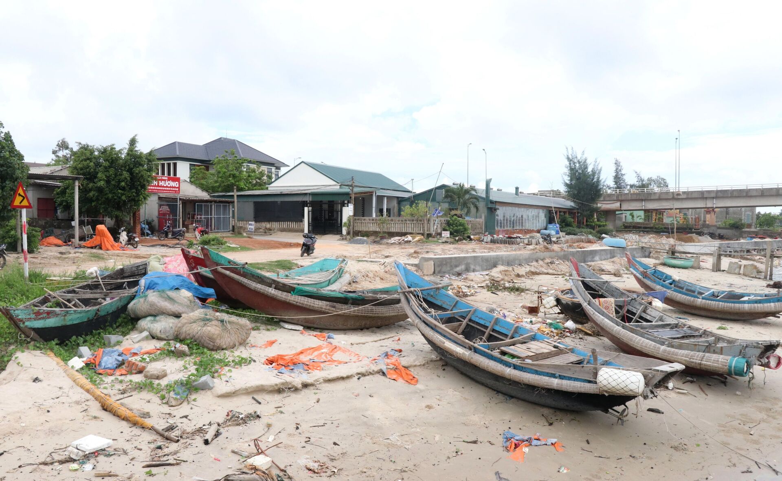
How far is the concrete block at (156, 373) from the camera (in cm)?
634.8
